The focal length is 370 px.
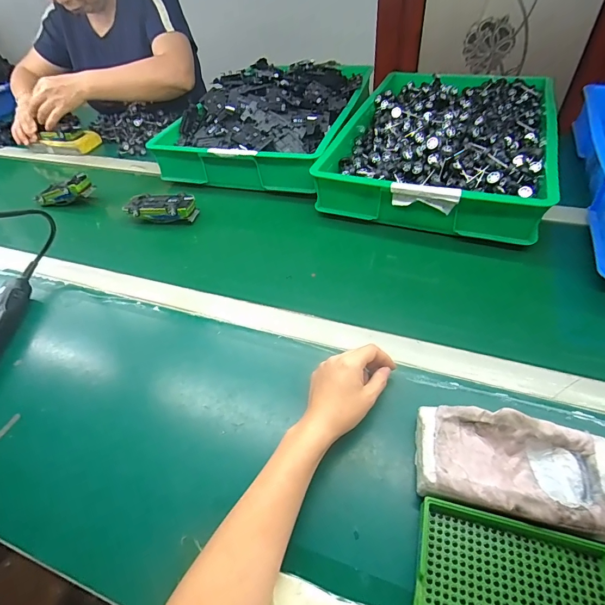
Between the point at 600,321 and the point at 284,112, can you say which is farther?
the point at 284,112

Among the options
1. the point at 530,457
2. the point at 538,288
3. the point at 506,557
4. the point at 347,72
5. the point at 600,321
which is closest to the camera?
the point at 506,557

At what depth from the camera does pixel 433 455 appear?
0.332 metres

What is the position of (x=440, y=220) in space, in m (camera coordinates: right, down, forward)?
(0.218, -0.130, 0.584)

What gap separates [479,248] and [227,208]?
0.476 m

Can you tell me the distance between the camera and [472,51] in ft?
4.667

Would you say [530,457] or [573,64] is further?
[573,64]

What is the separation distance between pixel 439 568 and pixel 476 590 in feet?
0.090

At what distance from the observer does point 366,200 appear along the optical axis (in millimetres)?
615

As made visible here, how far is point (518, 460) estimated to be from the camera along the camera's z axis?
341mm

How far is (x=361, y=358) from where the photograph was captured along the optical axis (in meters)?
0.388

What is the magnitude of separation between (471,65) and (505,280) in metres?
1.327

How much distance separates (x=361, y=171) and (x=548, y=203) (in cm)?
28.9

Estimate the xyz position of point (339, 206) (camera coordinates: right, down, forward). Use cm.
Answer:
(6.4, -16.8, 64.6)

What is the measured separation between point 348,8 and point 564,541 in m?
1.688

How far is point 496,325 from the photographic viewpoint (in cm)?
48.3

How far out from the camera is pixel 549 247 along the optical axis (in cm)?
56.3

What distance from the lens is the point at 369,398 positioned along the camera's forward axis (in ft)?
1.214

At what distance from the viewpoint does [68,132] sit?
3.040 feet

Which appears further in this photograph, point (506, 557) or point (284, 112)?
point (284, 112)

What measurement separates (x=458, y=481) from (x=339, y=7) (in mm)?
1656

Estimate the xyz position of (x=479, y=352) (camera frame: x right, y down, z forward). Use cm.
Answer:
(21.3, 6.0, 44.6)

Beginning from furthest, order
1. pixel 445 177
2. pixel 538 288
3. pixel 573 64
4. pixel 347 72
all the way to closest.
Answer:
1. pixel 573 64
2. pixel 347 72
3. pixel 445 177
4. pixel 538 288
